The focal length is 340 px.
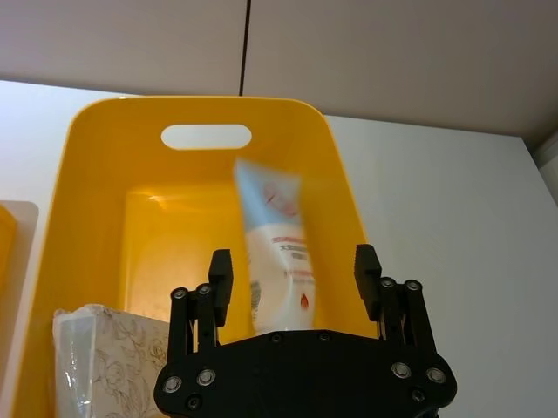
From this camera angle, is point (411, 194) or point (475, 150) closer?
point (411, 194)

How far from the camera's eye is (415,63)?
1.349 ft

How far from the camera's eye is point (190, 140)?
39.7 cm

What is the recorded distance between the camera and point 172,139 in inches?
15.39

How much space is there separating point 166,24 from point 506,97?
44.1 centimetres

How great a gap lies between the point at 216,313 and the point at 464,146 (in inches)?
19.03

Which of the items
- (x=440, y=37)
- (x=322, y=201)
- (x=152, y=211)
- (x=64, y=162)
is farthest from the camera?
(x=440, y=37)

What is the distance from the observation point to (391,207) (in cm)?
41.7

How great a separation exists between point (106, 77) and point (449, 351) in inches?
19.44

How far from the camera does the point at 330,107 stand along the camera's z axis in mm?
470

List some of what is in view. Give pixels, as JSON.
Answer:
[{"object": "blurred tube", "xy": [277, 252]}]

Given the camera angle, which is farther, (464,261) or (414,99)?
(414,99)

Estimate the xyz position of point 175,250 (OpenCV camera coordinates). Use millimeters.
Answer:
(-101, 41, 332)

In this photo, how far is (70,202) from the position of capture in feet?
0.761

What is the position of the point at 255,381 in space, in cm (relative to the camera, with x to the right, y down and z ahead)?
(-0.7, 5.2, 10.2)

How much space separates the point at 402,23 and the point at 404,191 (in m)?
0.192

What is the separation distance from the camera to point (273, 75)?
16.60 inches

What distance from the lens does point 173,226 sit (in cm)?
34.2
